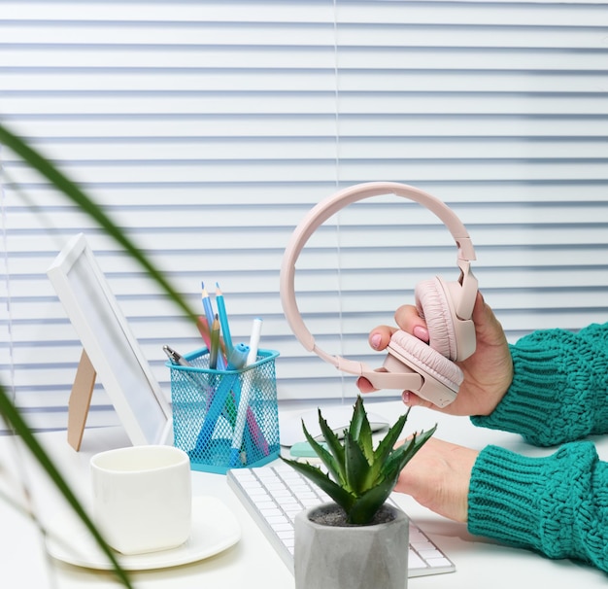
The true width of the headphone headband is 15.6 centimetres.
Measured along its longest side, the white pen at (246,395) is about 12.9 centimetres.
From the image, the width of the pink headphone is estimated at 15.0 centimetres.
